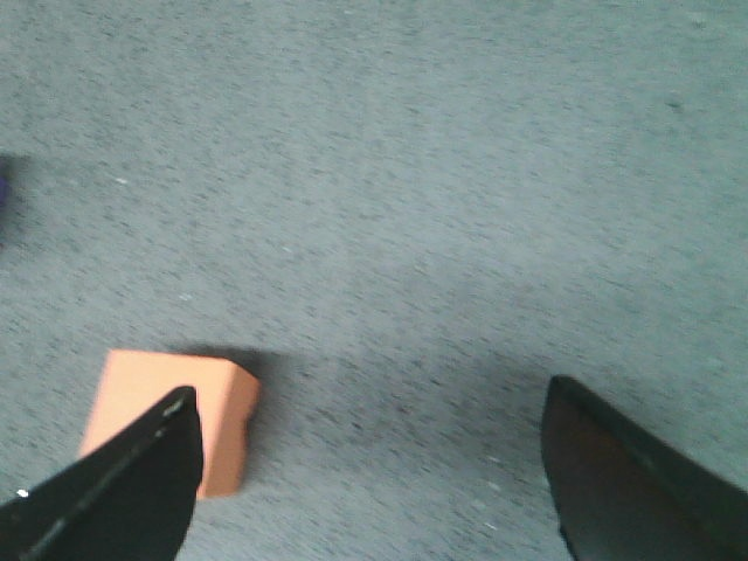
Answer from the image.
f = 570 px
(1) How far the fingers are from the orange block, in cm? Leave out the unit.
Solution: 19.1
